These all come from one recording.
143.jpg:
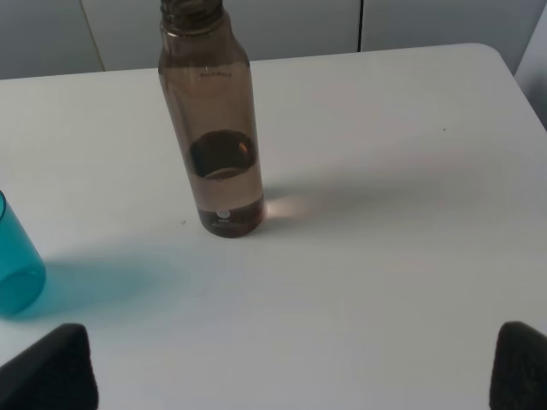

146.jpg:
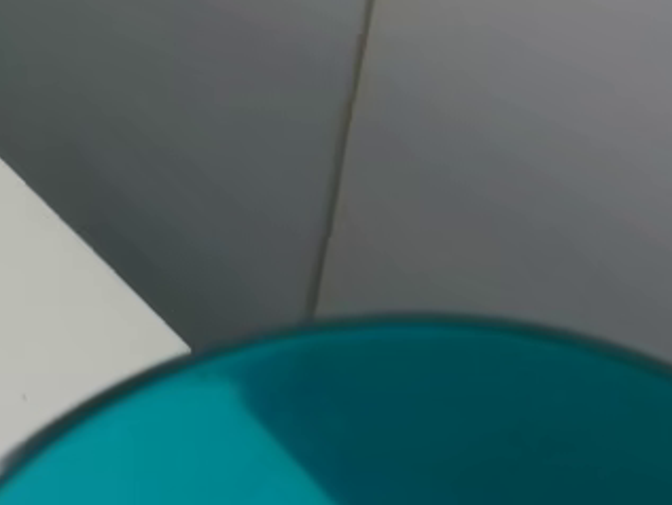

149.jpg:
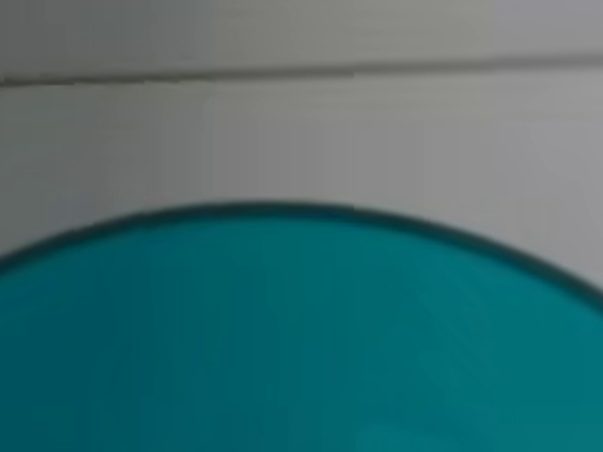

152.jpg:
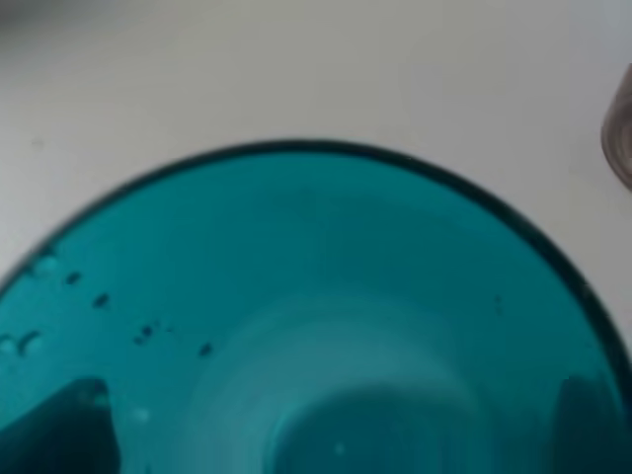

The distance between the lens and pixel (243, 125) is 21.5 cm.
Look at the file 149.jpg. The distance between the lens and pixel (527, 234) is 37.7 cm.
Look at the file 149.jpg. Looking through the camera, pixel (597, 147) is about 38.2 cm away.
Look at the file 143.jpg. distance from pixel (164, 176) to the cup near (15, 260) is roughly 15.0 cm
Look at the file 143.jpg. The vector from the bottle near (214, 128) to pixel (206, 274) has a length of 11.7 cm.
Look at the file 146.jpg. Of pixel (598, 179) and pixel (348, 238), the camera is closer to pixel (598, 179).
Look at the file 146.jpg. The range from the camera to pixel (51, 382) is 33.3 cm.
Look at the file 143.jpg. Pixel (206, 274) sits 38.5 cm from the camera.
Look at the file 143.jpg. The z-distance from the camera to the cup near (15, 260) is 34.9 cm.
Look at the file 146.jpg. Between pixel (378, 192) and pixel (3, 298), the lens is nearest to pixel (3, 298).
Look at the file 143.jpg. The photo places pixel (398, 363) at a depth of 32.8 cm.
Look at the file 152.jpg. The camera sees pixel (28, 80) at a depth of 23.1 cm.
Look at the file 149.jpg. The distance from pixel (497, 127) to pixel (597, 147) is 2.9 cm.
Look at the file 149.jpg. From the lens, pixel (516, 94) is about 39.4 cm away.
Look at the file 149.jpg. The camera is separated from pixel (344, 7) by 41.7 cm.
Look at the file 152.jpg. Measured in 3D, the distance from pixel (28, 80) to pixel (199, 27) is 6.8 cm.
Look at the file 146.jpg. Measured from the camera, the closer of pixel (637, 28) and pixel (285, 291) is pixel (637, 28).
